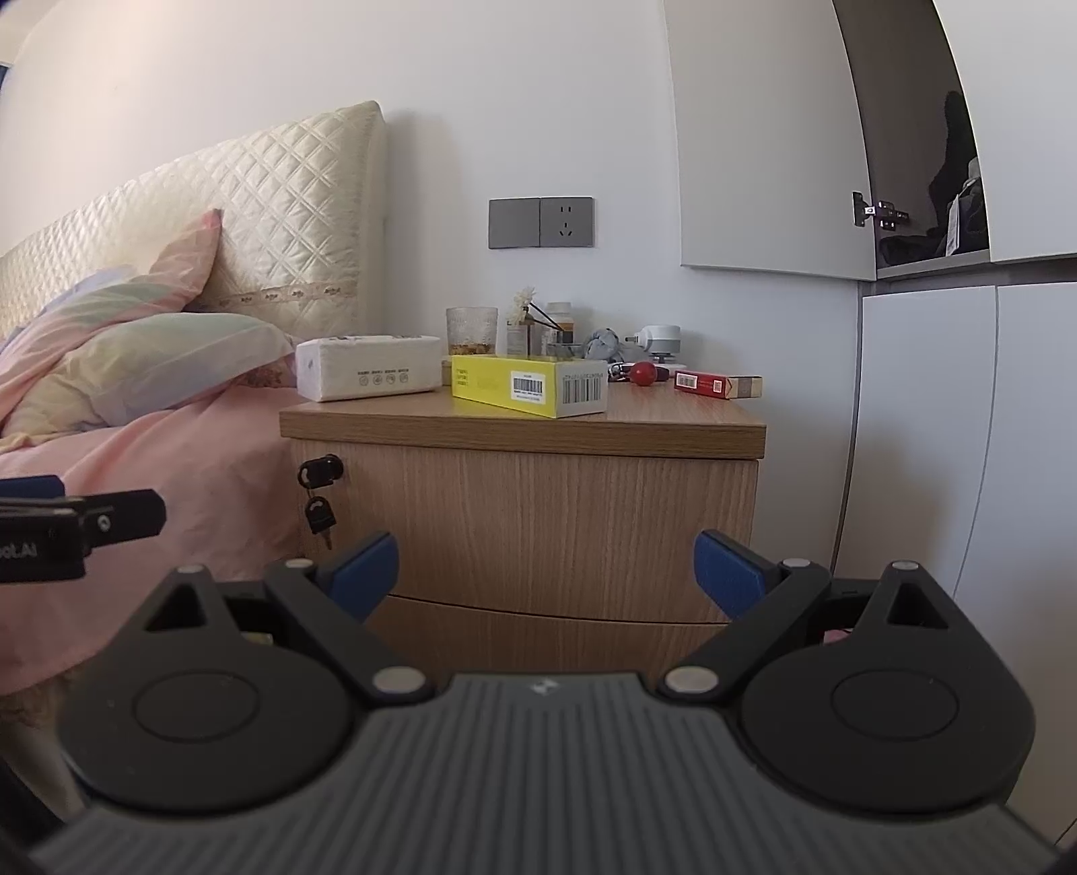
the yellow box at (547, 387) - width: 4.0 cm
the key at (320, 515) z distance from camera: 39.1 cm
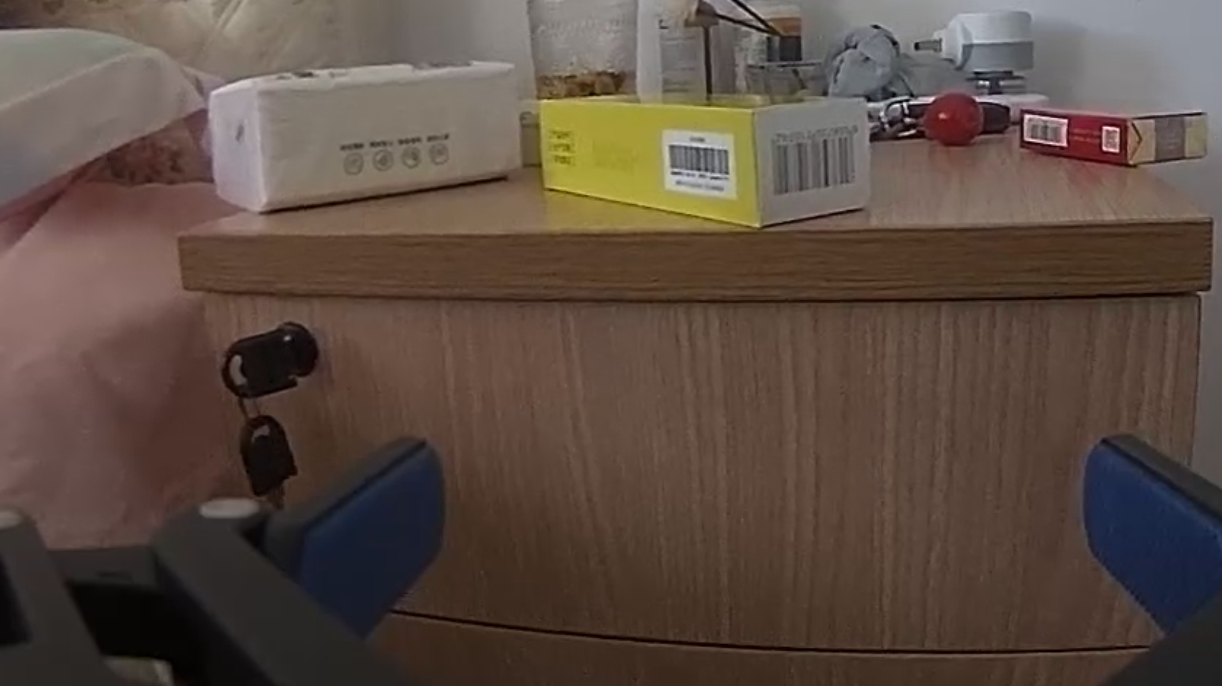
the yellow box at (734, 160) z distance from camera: 36.4 cm
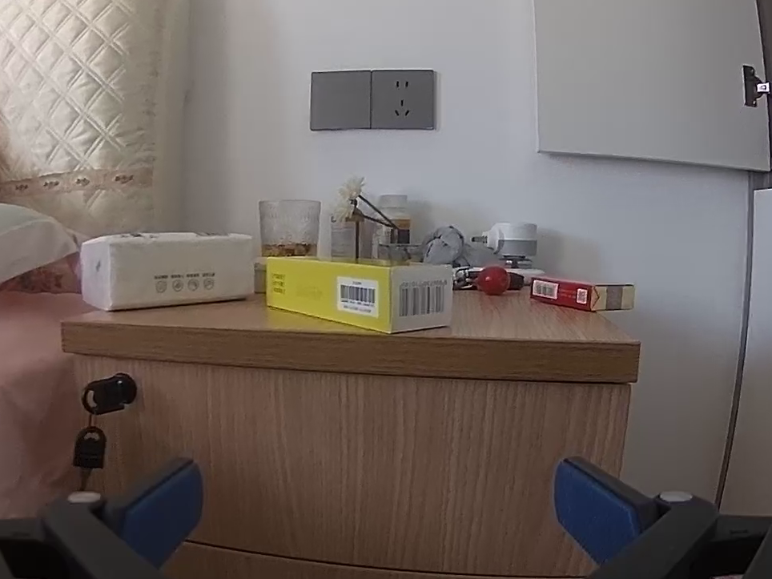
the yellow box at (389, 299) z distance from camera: 35.0 cm
